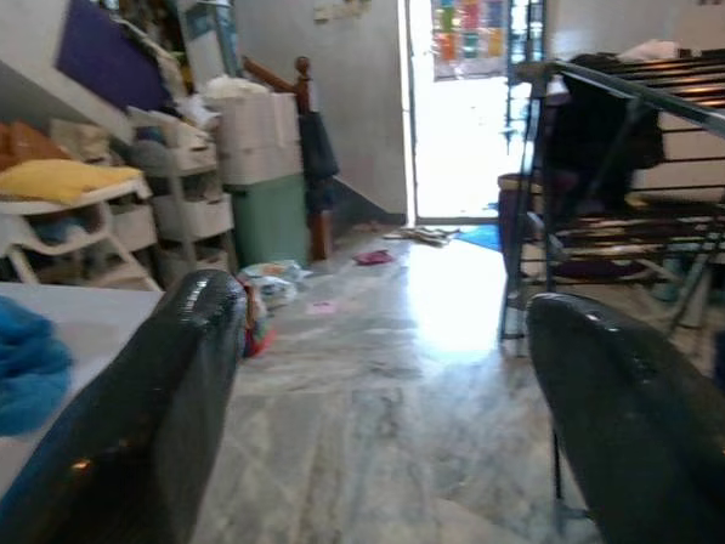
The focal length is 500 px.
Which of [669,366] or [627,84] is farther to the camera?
[627,84]

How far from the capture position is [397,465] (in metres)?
1.239

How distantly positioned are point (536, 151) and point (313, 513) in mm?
980

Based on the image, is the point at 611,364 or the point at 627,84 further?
the point at 627,84

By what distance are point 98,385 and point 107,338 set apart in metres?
0.357

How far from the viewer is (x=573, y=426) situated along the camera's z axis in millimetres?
85

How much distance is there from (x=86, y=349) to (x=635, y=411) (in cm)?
38.7

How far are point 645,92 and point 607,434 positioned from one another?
0.709 m

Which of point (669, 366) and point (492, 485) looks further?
point (492, 485)

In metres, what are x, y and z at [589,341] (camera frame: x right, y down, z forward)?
(0.037, 0.011, 0.081)

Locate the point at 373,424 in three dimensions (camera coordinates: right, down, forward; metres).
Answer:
(0.030, 0.432, 1.399)

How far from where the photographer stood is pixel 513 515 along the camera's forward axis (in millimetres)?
1075

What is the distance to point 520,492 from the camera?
3.728ft

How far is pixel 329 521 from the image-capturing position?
1091mm

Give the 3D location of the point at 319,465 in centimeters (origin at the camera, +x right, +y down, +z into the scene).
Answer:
(-10.9, 49.4, 125.5)

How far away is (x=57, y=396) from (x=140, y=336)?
295mm

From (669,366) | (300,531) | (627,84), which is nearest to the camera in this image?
(669,366)

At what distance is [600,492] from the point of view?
77 mm

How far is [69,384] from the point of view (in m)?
0.325

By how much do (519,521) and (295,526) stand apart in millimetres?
485

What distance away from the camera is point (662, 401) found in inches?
2.58

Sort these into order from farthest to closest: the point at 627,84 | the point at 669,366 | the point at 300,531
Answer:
the point at 300,531 → the point at 627,84 → the point at 669,366

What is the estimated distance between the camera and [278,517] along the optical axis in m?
1.110
